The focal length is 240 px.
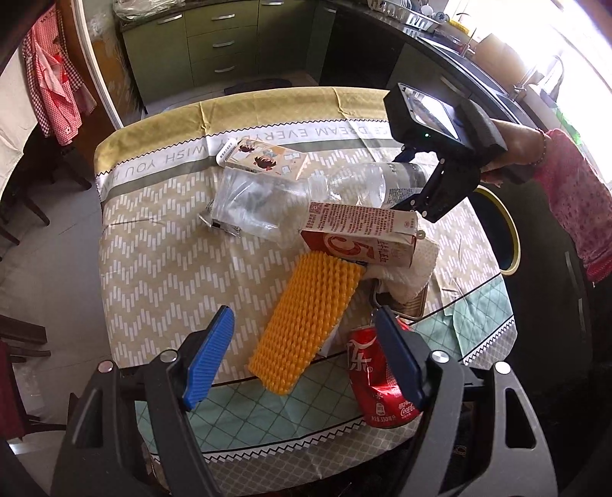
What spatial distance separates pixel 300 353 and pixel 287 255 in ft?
0.384

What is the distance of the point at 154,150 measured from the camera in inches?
11.72

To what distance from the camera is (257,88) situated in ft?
4.660

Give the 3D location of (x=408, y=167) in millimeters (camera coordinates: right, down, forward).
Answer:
(133, -105, 266)

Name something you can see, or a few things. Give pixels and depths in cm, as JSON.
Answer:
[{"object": "yellow sponge", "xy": [306, 321], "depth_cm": 20.0}, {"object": "table", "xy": [161, 267], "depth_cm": 24.1}]

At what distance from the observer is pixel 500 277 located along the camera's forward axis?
1.002ft

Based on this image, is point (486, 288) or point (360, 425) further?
point (486, 288)

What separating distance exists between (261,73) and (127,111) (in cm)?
102.0

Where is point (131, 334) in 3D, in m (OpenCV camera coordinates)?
(-0.200, 0.098, 0.206)

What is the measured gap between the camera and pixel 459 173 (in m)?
0.210

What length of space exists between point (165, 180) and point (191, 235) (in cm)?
10.2

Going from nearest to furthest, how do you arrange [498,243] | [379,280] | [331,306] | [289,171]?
[331,306] → [379,280] → [289,171] → [498,243]

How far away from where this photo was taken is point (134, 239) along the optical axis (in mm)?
246

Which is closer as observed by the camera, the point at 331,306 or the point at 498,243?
the point at 331,306

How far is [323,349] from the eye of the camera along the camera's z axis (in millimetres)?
233

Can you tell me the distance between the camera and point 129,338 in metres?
0.204

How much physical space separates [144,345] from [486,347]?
46.8cm

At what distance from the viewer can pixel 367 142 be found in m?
0.357
